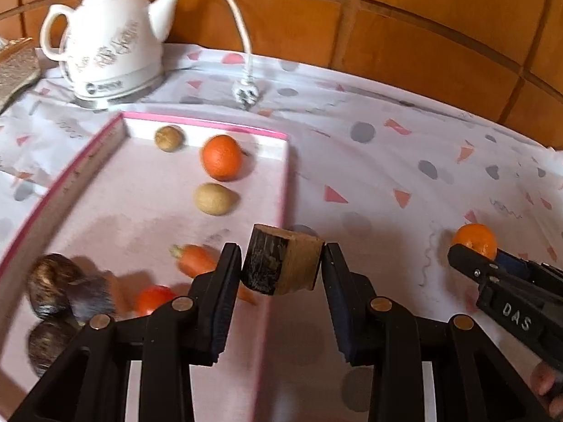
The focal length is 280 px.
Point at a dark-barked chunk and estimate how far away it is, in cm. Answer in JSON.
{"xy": [284, 264], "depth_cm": 10.3}
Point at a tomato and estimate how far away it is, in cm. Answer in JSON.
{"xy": [152, 299], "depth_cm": 13.3}
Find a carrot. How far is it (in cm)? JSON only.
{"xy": [195, 260], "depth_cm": 16.4}
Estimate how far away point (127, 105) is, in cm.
31.3
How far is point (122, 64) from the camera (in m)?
0.303
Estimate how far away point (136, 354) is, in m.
0.063
